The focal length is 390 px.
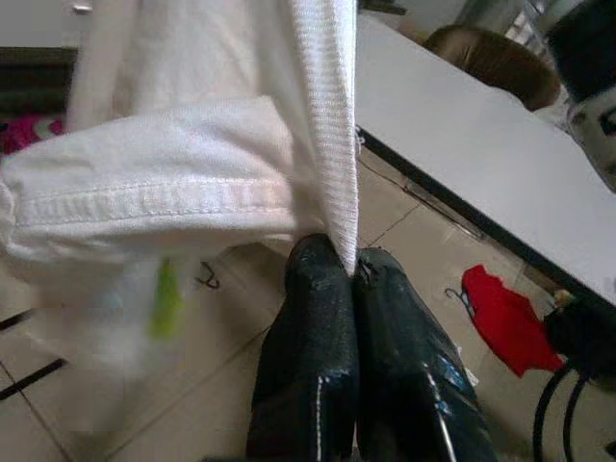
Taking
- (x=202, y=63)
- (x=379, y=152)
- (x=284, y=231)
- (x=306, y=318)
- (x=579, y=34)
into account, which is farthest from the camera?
(x=379, y=152)

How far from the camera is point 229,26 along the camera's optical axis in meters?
0.126

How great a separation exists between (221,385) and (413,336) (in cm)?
85.8

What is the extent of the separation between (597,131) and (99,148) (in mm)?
224

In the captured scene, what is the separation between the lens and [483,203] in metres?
0.458

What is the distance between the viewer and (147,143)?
10.0cm

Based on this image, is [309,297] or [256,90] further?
[256,90]

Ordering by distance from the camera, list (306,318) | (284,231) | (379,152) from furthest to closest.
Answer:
(379,152)
(284,231)
(306,318)

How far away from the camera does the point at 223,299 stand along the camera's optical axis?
0.919 metres

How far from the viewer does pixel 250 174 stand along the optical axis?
0.314 ft

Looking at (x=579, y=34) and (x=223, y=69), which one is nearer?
(x=223, y=69)

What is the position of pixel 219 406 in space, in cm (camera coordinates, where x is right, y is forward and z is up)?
(-19.7, 81.4, -36.9)

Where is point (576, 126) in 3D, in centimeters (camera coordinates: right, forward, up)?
(13.9, 20.7, 5.5)

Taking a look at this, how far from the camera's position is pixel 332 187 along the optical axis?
0.078 metres

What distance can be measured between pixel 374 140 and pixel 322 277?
42.8cm

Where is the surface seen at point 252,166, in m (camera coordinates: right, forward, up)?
(-0.015, 0.097, 0.016)

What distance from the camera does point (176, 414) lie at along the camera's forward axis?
795 mm

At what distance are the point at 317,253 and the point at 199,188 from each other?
37 millimetres

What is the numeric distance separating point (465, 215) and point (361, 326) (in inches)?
16.73

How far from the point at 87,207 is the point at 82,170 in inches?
0.43

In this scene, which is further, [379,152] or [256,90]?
[379,152]

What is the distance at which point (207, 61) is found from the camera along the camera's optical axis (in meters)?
0.128

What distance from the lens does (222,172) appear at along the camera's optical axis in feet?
0.314
